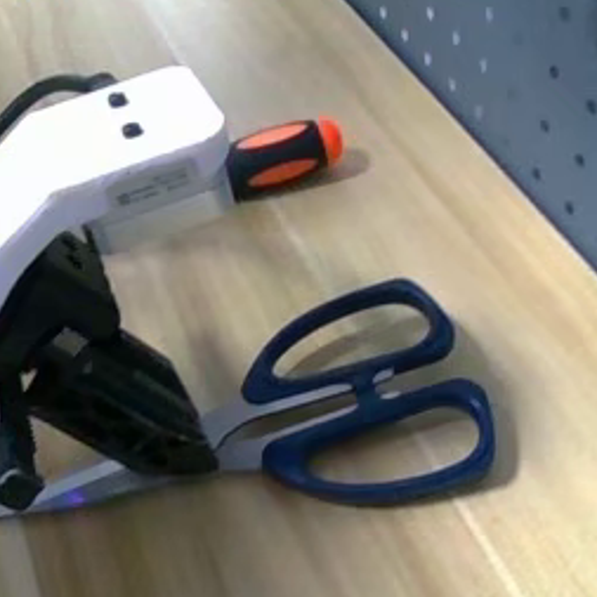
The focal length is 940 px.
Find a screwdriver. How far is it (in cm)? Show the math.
Pixel: (272, 159)
Opposite edges: (275, 128), (294, 184)
Apparent size = √((294 − 275)² + (184 − 128)²) = 59 px
True size ≈ 2.6 cm
Depth = focal length × true size / apparent size = 940 × 2.6 / 59 = 41.4 cm
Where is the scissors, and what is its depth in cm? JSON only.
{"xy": [286, 451], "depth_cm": 32.7}
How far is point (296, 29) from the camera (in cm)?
51.2
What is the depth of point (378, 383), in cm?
34.4
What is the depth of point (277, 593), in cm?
29.8
